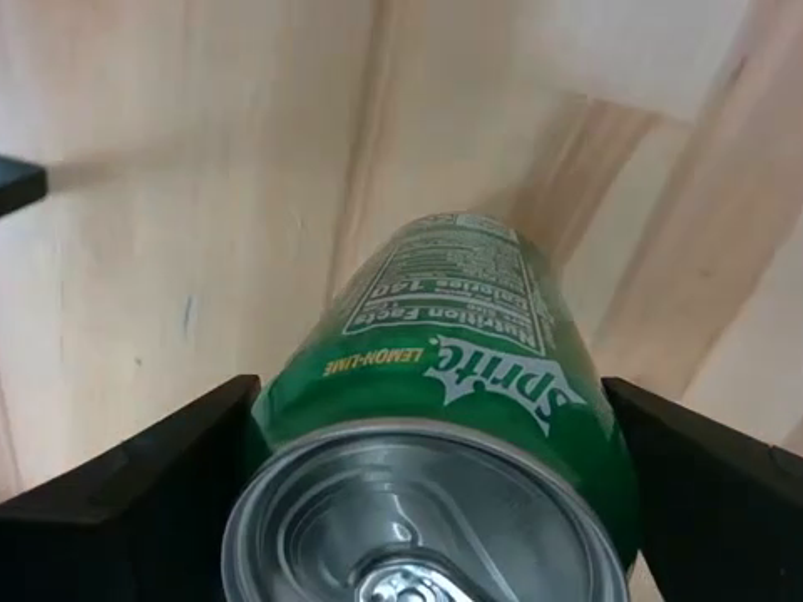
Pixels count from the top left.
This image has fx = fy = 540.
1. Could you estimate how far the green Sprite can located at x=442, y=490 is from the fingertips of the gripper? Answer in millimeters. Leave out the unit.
42
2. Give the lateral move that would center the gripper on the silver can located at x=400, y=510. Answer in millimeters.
left by 7
